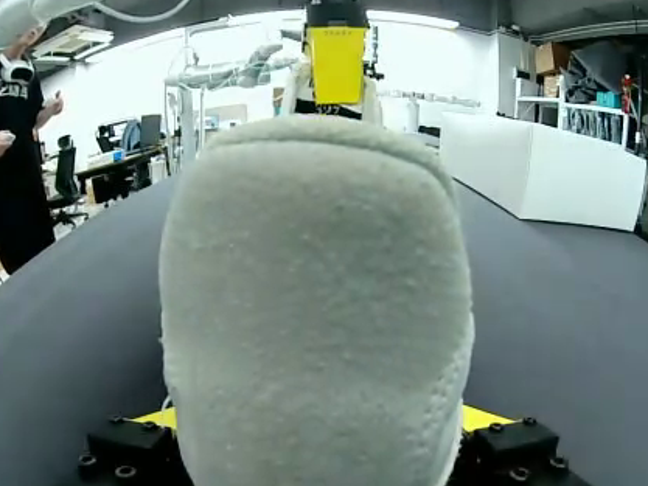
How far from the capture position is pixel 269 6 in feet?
12.12

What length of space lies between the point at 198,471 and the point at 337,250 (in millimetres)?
57

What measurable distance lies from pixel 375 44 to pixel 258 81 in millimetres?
660

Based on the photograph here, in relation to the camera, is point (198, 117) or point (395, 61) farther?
point (395, 61)

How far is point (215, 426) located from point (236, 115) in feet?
15.40

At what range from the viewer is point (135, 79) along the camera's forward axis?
407.9cm

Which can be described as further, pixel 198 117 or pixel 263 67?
pixel 198 117

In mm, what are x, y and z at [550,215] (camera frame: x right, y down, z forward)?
(336, -53, 401)

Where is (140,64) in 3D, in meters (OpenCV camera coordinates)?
(-2.857, -2.945, 4.028)

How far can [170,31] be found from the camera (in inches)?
150.43

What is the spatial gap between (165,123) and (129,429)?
7.895ft

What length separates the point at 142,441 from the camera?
0.06 metres

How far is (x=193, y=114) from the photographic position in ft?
6.22

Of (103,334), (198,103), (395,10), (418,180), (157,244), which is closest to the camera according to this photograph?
(418,180)

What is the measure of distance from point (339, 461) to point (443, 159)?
74.5 cm

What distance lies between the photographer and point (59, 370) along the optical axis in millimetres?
145

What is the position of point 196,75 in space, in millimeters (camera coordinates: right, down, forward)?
(-723, -992, 1611)

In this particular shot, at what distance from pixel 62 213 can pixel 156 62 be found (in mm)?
2661

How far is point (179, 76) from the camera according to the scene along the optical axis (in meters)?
1.60

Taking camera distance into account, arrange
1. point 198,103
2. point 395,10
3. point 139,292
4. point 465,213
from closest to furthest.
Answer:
point 139,292
point 465,213
point 198,103
point 395,10

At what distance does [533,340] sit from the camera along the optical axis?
0.17 metres

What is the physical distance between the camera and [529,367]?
152mm

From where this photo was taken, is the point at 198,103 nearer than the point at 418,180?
No
